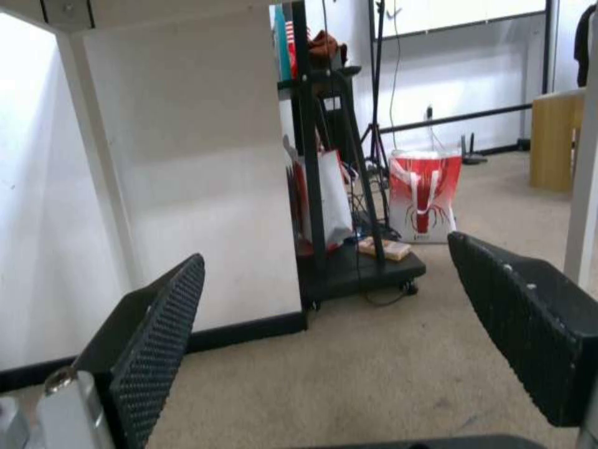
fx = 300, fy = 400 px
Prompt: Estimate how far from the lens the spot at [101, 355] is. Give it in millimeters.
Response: 73 millimeters

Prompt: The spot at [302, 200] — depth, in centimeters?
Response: 115 centimeters

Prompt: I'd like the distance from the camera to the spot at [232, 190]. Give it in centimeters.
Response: 84 centimeters

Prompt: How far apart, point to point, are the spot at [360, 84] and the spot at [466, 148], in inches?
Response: 48 inches

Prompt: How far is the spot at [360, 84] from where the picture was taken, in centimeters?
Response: 280 centimeters

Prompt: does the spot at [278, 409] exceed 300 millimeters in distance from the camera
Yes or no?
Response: yes

